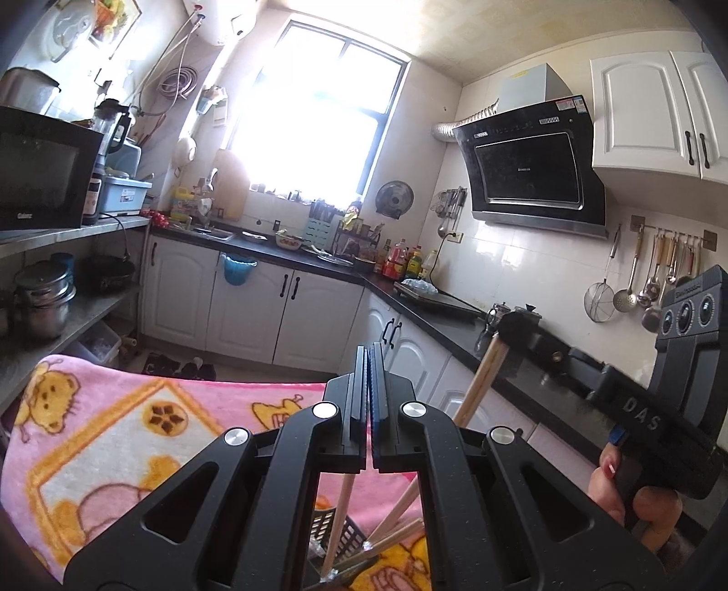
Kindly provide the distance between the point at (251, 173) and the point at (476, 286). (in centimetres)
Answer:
Around 165.1 centimetres
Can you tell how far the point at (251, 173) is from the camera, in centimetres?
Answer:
Around 172.9 centimetres
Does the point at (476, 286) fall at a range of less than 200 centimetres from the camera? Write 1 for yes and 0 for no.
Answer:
1
